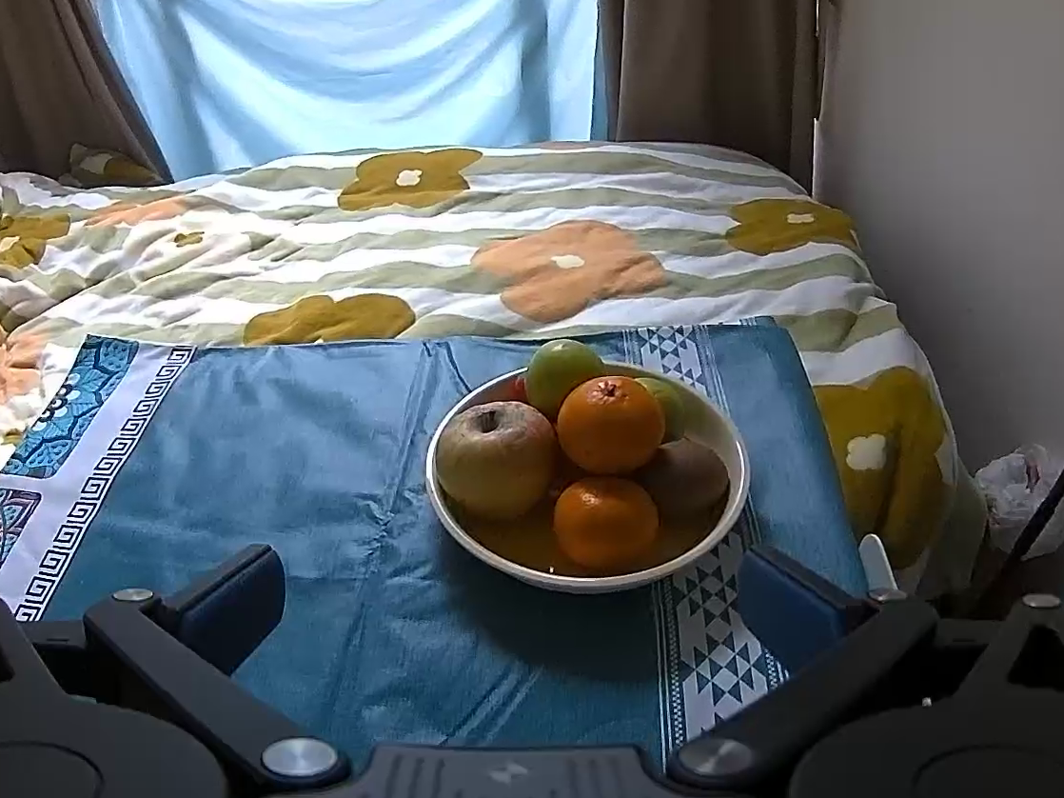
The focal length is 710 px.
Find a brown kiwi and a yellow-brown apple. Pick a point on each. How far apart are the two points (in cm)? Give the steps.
Brown kiwi: at (692, 477), depth ~ 40.7 cm
Yellow-brown apple: at (497, 461), depth ~ 40.4 cm
Difference across the image ~ 11.5 cm
Depth difference = 40.7 - 40.4 = 0.3 cm
Total distance = sqrt(difference across the image**2 + depth difference**2) = sqrt(11.5**2 + 0.3**2) = 11.5 cm
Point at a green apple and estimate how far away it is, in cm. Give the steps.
Pixel: (565, 372)
Edge pixels: (527, 398), (590, 348)
Apparent size = sqrt((590 - 527)**2 + (398 - 348)**2) = 80 px
Real size ~ 5.1 cm
Depth = focal length * real size / apparent size = 710 * 5.1 / 80 = 45.3 cm
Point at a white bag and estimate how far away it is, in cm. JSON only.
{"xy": [1020, 489], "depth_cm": 74.6}
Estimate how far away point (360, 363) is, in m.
0.589
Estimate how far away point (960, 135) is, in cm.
91.2
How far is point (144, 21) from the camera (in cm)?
153.8
